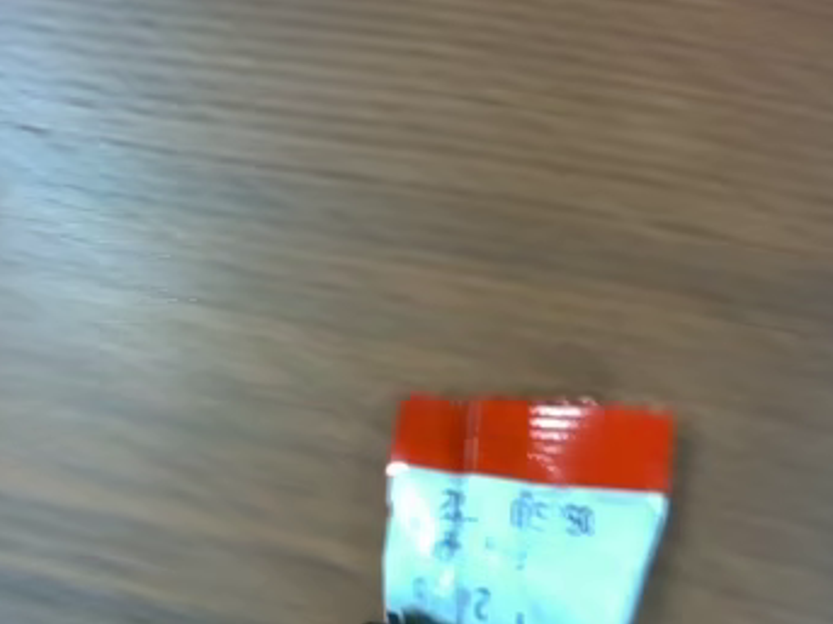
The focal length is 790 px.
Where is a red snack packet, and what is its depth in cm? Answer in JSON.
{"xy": [525, 479], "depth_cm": 9.4}
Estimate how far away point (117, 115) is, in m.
0.101
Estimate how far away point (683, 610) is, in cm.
9.7
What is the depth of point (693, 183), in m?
0.095
